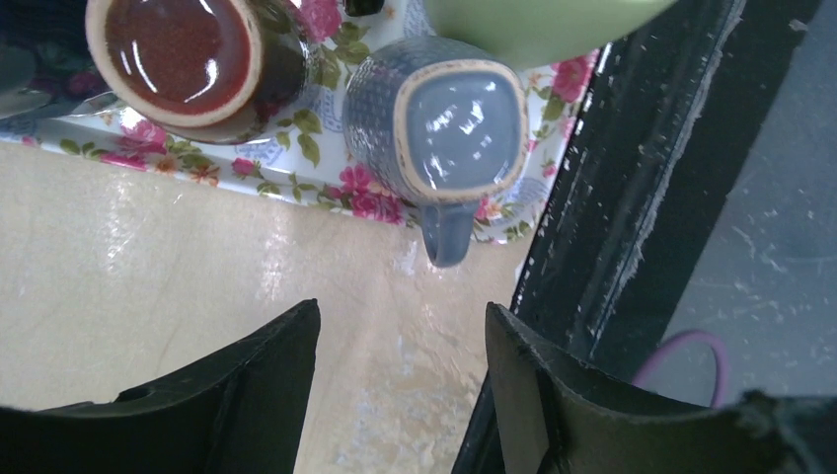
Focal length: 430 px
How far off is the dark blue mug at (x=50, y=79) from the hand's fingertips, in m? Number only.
0.141
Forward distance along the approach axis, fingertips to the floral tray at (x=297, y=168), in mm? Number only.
83
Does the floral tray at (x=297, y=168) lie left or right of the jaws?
left
